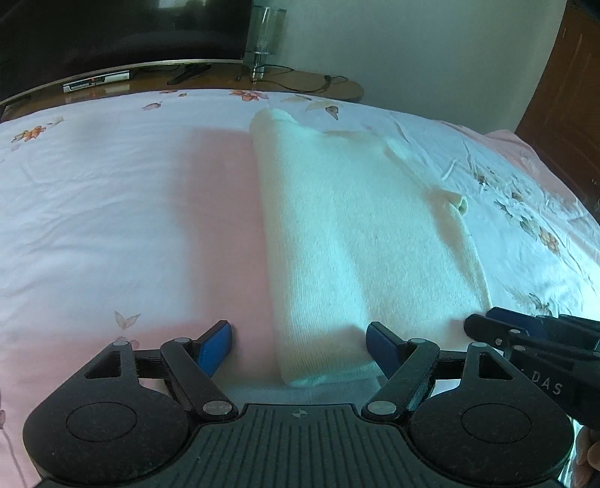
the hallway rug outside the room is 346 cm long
What's the depth of the white garment located at (360, 240) in this frame in centimeters?

Approximately 19.4 cm.

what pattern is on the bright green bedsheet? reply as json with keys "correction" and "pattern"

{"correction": "the sheet isn't bright green, it's pale pink and white", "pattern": "flowers and leaves"}

The spot at pixel (240, 216) and the spot at pixel (120, 323): which of them is farther from the lens?

The spot at pixel (240, 216) sits farther back.

Can you tell how far the spot at pixel (452, 71) is from the camera in centimeters?

Somewhere near 106.3 cm.

Which of these two is further from the camera: the spot at pixel (465, 122), the spot at pixel (380, 314)?

The spot at pixel (465, 122) is more distant.

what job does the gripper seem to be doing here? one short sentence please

it seems to be folding a piece of clothing on a bed.

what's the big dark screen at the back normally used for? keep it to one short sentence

it's normally used for watching shows and videos.

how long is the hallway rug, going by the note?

346 cm

